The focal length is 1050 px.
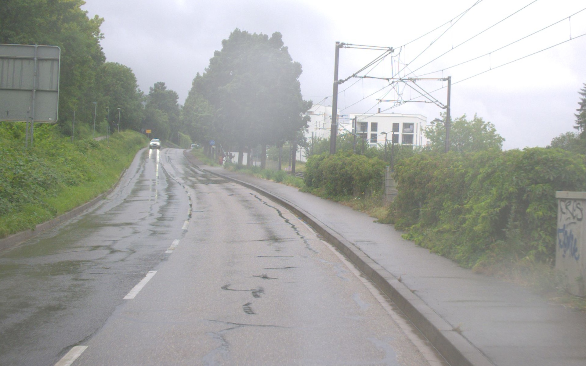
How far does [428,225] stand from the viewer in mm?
18568

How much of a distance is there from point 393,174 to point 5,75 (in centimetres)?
1298

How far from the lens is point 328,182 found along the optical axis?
1642 inches

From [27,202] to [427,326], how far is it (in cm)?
1628

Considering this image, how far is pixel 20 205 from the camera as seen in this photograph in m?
21.7

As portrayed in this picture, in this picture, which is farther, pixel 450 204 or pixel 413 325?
pixel 450 204

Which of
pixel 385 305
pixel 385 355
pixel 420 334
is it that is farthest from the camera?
pixel 385 305

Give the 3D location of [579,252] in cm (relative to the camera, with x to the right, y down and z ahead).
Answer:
(303, 77, 1099)

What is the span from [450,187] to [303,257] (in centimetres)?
348

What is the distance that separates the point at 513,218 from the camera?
46.6 feet

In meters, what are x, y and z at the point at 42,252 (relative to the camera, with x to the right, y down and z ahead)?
(-5.08, 1.48, 21.38)

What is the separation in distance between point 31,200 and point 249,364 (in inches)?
672

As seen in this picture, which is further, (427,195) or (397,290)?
(427,195)

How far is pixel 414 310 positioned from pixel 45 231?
12964mm

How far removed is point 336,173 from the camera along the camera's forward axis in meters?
38.7

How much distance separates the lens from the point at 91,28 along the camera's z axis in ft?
262

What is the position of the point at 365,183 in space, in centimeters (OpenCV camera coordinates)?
(228, 12, 3228)

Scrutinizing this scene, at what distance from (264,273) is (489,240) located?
3.12m

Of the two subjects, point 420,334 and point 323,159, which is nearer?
point 420,334

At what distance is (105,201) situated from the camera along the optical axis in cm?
3494

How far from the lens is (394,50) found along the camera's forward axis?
158 ft

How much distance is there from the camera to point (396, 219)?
24104 mm

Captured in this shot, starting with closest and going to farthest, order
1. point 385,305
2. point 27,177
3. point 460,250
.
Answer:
point 385,305
point 460,250
point 27,177
